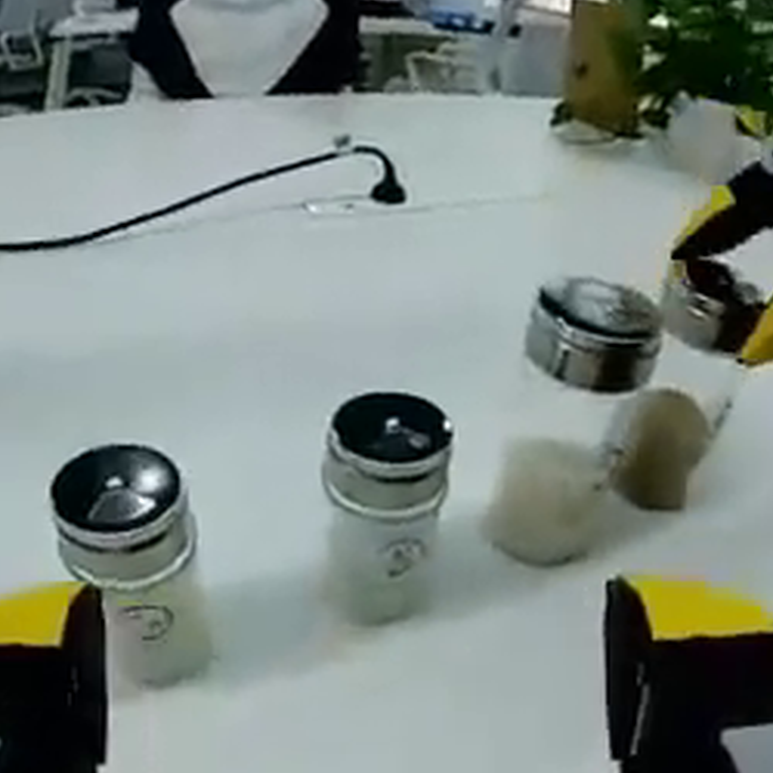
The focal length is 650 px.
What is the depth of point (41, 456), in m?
0.313
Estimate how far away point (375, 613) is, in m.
0.246
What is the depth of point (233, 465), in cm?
32.7
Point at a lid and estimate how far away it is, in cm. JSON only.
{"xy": [391, 434], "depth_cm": 22.2}
